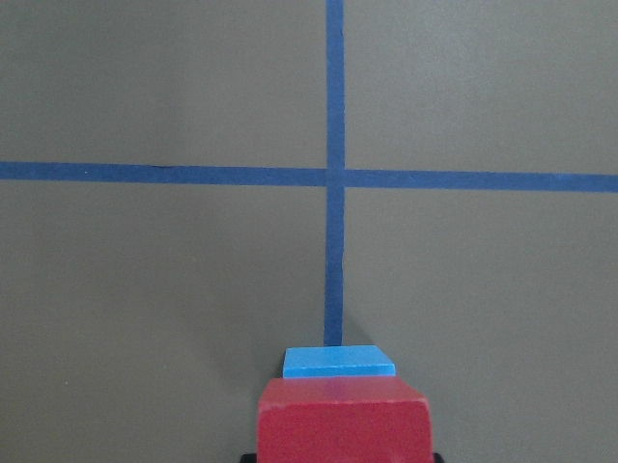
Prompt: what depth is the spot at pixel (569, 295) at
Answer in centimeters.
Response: 24 cm from the camera.

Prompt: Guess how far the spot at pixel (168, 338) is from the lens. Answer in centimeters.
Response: I'd estimate 24 cm.

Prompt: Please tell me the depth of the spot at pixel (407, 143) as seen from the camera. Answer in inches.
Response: The camera is 10 in from the spot at pixel (407, 143).

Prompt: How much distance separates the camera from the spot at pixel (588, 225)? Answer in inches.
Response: Roughly 10 in.

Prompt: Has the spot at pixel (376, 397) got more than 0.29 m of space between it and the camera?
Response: no

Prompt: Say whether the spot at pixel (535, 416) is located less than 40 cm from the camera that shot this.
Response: yes

